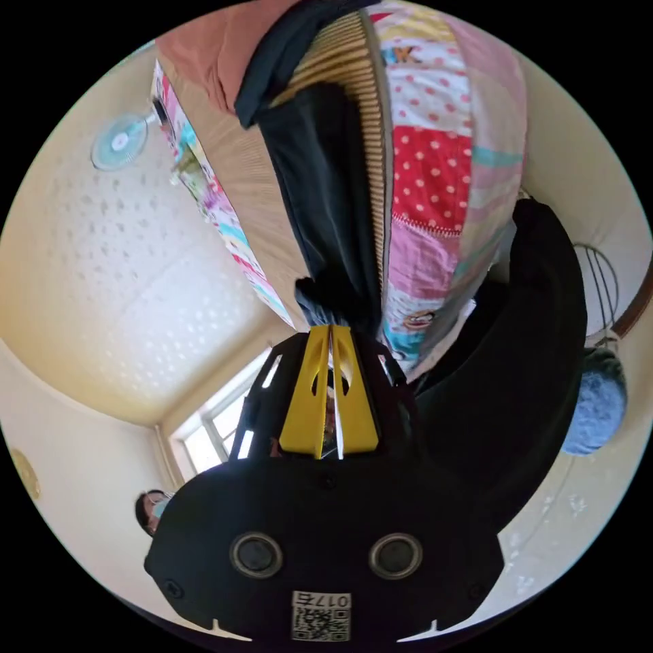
(1) Estimate the distance between the camera and pixel 373,426. Roughly is fine.
Solution: Pixel 373,426 lies at roughly 0.06m from the camera.
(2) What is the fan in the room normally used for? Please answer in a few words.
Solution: Circulating air for cooling
(3) What depth does the camera see the spot at 327,205 at? Roughly is fine.
Solution: Measured from the camera, the spot at 327,205 is 0.19m away.
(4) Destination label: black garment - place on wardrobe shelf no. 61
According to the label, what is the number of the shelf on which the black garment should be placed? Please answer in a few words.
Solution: Shelf no. 61
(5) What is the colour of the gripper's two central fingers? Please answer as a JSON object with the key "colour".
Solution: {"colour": "yellow"}
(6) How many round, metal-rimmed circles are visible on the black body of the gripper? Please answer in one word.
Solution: Two
